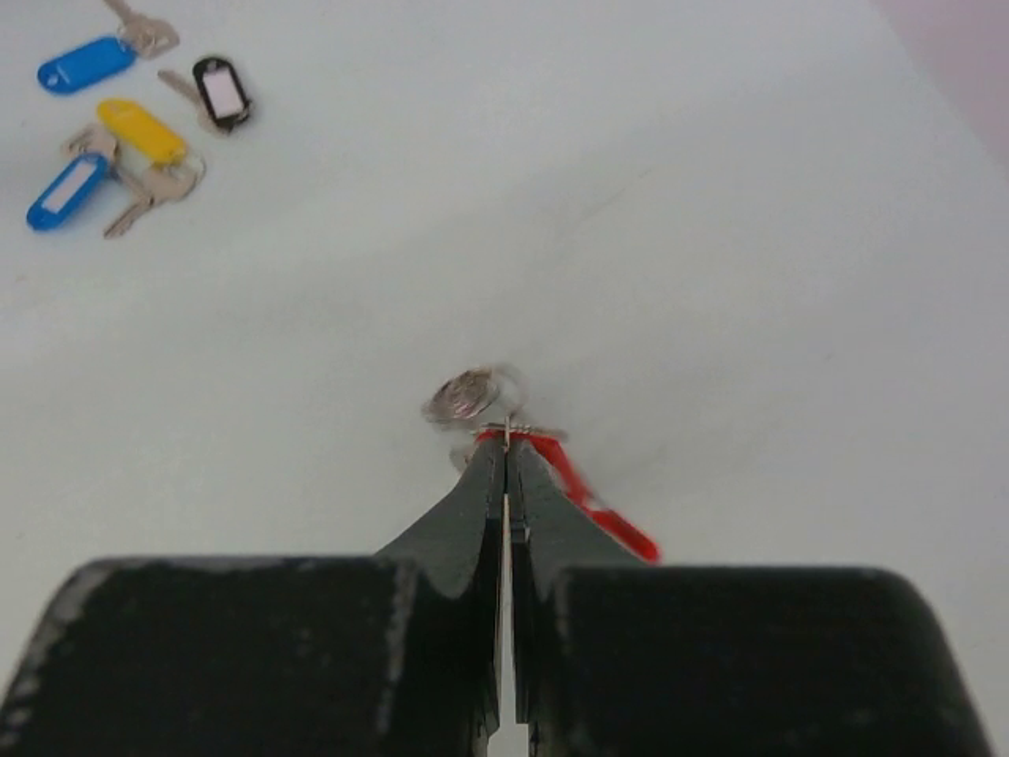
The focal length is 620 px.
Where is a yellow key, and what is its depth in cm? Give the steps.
Location: (123, 117)
Edges: (103, 101), (180, 161)
Size in the image = √((180 − 103)² + (161 − 101)²) = 98 px
Physical size ≈ 5.0 cm
Distance = focal length × physical size / size in the image = 620 × 5.0 / 98 = 31.6 cm
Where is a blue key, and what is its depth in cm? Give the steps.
Location: (65, 196)
Edges: (31, 227), (102, 157)
Size in the image = √((102 − 31)² + (227 − 157)²) = 100 px
Physical size ≈ 4.7 cm
Distance = focal length × physical size / size in the image = 620 × 4.7 / 100 = 29.1 cm
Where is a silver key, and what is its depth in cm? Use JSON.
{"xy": [148, 35], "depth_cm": 33.4}
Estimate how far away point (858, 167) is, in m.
0.41
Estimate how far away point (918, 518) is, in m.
0.34
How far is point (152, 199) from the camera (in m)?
0.31
